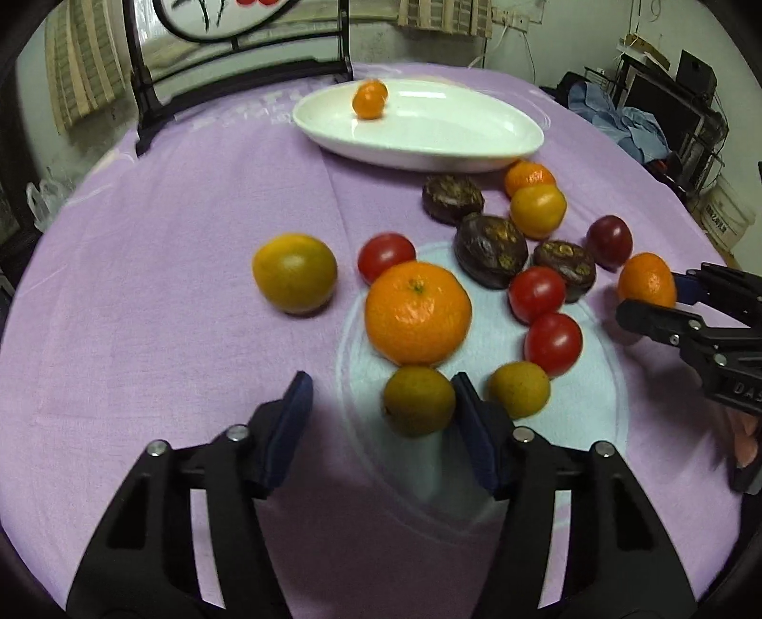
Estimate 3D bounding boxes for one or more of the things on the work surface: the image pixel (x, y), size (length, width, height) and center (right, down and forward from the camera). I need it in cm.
1. yellow round fruit: [418, 401], [2.5, 2.5, 2.2], [1.4, 3.8, 11.1] cm
2. red cherry tomato: [554, 342], [2.8, 2.5, 2.6], [7.8, 2.0, 12.2] cm
3. yellow round fruit: [296, 274], [3.8, 2.8, 3.0], [-4.0, -1.3, 13.5] cm

